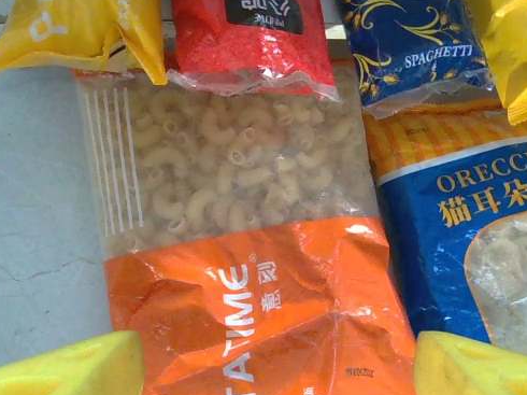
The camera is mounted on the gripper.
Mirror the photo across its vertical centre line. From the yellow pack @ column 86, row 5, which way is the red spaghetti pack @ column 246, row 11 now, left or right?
left

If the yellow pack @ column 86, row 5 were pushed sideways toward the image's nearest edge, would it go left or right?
left

